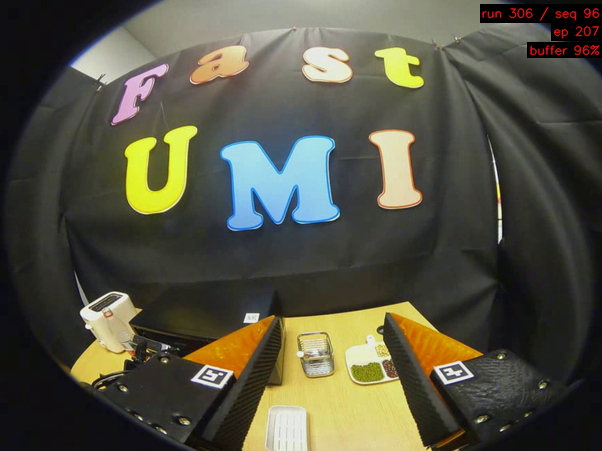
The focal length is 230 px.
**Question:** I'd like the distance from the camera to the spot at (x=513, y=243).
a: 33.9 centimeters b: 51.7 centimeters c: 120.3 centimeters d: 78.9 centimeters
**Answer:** b

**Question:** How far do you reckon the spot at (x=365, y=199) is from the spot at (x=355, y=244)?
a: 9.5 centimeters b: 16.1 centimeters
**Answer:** b

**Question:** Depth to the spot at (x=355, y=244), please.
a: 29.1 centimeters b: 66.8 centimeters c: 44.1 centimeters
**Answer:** b

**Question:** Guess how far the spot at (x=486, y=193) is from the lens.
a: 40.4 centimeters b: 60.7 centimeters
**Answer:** b

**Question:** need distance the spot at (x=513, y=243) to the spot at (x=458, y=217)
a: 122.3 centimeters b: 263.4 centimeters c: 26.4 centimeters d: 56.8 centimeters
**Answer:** c

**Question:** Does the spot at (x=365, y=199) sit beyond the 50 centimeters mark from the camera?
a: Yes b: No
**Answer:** a

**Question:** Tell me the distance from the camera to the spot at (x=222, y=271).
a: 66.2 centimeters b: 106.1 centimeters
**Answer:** a

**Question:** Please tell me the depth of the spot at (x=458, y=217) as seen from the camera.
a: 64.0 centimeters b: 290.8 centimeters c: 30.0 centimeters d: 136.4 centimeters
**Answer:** a

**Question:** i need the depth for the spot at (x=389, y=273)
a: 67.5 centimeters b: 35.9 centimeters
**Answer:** a

